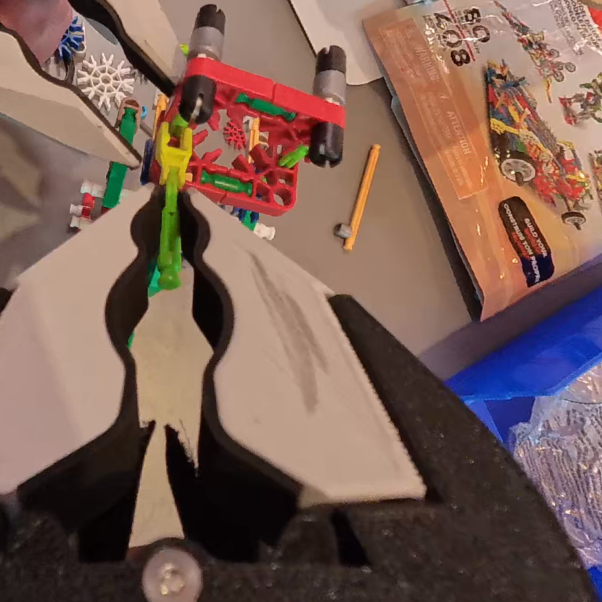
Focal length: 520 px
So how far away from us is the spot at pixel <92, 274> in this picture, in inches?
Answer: 3.6
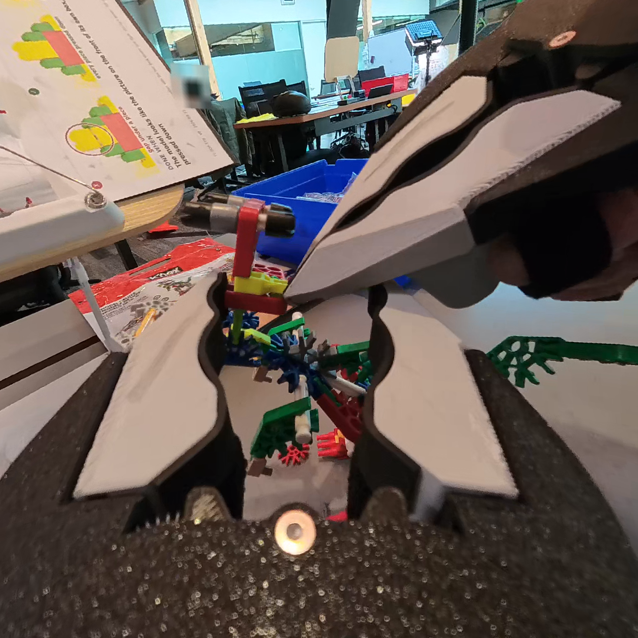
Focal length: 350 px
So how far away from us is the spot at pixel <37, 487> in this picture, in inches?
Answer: 2.3
